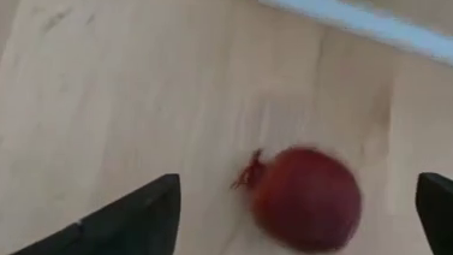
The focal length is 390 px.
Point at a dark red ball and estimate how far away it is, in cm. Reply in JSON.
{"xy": [308, 199], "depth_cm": 14.6}
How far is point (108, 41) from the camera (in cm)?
17.2
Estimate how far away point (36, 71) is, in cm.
16.0
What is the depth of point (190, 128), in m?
0.176
